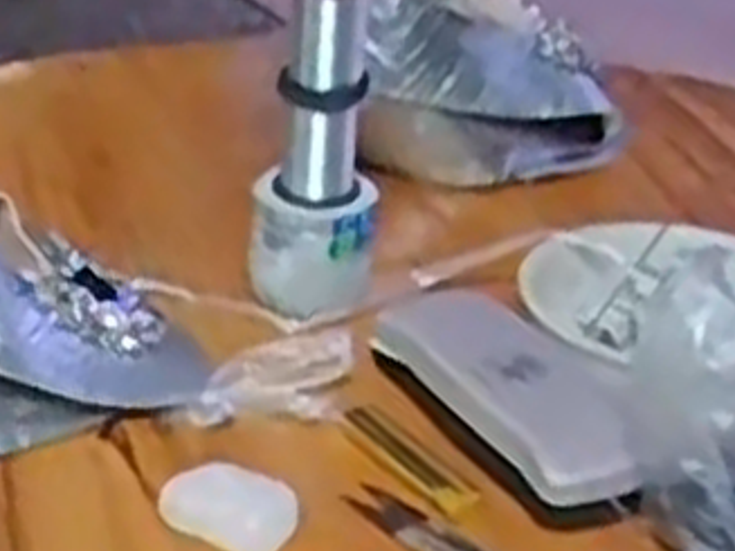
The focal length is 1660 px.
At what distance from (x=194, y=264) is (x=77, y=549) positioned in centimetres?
25.9

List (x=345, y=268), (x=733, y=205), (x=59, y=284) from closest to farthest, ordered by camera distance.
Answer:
(x=59, y=284) → (x=345, y=268) → (x=733, y=205)

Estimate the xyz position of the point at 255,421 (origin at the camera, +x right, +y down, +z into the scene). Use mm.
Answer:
(-50, 65, 737)

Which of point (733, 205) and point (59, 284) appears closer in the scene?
point (59, 284)

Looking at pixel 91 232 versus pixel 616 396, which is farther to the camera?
pixel 91 232

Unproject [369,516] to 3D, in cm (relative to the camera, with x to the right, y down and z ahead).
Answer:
(0.1, 10.1, 69.5)

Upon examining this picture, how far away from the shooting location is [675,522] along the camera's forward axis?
2.234ft

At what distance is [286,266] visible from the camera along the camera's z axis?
822 millimetres

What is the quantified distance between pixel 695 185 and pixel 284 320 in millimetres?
326

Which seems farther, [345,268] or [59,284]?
[345,268]

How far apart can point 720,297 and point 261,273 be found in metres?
0.246

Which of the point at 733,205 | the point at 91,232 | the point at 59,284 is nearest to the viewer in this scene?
the point at 59,284

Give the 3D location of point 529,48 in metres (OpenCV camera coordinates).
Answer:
(0.092, -0.130, 0.966)

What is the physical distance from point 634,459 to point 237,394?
18.1 cm

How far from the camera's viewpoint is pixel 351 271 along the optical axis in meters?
0.823

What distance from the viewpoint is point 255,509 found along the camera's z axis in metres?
0.652

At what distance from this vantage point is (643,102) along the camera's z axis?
1.117 meters

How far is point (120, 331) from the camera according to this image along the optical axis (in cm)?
73.7

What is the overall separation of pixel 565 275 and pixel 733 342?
0.139m

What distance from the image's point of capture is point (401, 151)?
0.971 m

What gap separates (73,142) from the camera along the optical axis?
985mm

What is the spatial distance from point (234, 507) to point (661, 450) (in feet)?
0.574

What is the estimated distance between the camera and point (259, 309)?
2.705 feet
